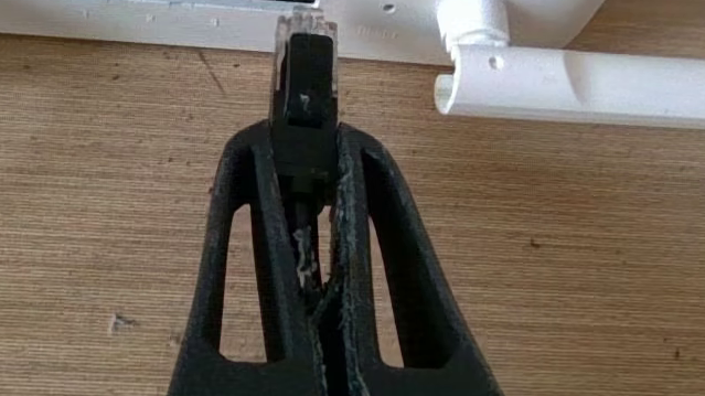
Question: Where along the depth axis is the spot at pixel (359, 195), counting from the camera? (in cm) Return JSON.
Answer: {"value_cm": 11.4}

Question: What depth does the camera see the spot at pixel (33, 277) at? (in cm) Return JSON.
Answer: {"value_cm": 13.7}

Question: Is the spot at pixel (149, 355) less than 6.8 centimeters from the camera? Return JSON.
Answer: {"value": false}

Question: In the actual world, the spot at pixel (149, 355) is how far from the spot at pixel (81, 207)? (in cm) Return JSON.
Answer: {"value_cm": 3.5}

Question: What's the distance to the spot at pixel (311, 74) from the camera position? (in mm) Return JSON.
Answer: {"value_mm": 129}

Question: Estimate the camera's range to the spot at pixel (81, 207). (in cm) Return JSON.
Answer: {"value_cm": 14.5}

